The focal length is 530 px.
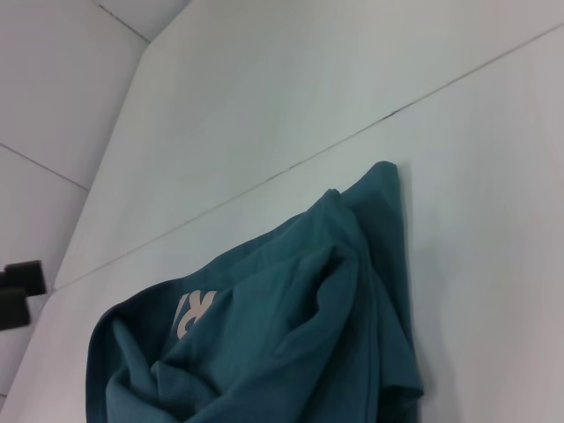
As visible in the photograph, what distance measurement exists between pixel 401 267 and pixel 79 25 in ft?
3.099

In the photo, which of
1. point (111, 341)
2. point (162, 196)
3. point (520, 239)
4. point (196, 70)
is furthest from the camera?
point (196, 70)

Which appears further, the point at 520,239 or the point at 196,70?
the point at 196,70

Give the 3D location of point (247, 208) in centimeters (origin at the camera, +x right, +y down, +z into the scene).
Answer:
(-3.9, -0.6, 52.0)

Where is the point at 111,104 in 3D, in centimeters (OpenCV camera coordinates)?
(-35.1, -21.9, 107.4)

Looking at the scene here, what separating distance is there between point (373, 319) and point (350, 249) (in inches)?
1.86

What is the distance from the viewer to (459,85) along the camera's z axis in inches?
14.74

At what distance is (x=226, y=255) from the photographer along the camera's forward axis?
0.476 m

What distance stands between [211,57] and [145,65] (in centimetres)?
33.2

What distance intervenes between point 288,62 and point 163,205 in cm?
24.2

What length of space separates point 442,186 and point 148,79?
81.5 centimetres

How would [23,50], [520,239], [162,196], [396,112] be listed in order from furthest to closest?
[23,50]
[162,196]
[396,112]
[520,239]

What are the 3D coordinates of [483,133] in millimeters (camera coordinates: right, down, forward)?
(123, -51, 338)

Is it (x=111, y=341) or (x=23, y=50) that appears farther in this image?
(x=23, y=50)

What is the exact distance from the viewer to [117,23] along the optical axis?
109.8 centimetres

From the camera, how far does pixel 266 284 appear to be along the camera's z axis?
0.386 meters

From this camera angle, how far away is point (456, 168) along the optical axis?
0.341 m

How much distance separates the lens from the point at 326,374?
11.89 inches

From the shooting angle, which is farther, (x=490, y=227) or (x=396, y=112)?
(x=396, y=112)

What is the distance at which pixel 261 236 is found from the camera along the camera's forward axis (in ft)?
1.524

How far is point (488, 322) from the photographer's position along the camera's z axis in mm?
275

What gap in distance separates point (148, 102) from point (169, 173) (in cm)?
29.2

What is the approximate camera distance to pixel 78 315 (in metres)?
0.733
